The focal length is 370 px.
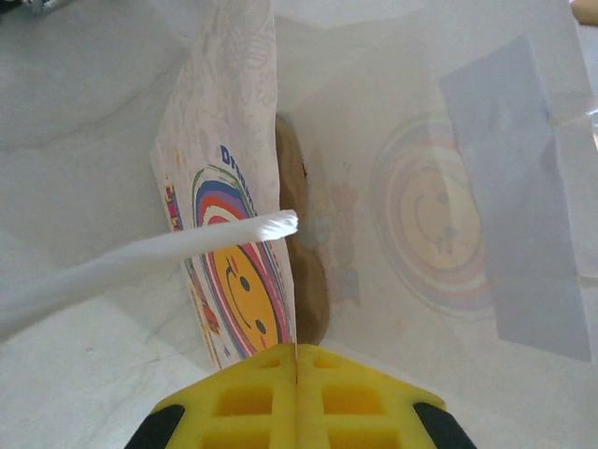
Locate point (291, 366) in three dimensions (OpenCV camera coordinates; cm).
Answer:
(-0.1, 3.0, 7.7)

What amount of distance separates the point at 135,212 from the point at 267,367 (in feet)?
0.94

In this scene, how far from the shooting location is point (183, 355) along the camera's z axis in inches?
12.87

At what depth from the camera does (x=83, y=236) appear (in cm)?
30.9

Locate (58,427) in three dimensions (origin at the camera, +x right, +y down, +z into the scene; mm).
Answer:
(-186, 159, 286)

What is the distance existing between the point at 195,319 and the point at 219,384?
11.02 inches

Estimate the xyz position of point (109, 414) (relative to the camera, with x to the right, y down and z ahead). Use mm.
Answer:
(-152, 156, 300)

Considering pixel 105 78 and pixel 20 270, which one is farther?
pixel 105 78

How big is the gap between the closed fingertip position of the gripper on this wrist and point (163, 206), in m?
0.28

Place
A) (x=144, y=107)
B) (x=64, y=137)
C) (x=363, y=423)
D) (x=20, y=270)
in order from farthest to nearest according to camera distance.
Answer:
(x=144, y=107) → (x=64, y=137) → (x=20, y=270) → (x=363, y=423)

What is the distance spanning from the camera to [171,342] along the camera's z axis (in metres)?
0.33

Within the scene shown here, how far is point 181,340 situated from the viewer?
32.8cm

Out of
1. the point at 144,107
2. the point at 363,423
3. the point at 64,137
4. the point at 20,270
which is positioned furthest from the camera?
the point at 144,107

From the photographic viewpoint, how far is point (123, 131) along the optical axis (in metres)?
0.33

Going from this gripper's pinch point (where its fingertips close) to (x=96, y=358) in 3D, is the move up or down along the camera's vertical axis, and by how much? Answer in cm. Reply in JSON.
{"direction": "down", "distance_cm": 7.5}

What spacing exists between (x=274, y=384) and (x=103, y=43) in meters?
0.37

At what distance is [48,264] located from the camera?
297 mm

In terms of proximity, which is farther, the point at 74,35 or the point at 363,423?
the point at 74,35

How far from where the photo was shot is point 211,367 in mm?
334

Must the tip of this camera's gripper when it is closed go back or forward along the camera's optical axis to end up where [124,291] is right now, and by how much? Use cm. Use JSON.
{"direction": "forward", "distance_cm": 22.3}

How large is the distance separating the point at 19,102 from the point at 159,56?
12.6 cm

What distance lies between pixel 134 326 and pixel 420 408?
0.30 metres

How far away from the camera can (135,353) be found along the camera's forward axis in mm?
313

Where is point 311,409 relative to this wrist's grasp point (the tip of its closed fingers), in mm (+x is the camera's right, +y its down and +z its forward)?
(2, -4, -30)

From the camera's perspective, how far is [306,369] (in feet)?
0.25

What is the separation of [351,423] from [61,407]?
321 mm
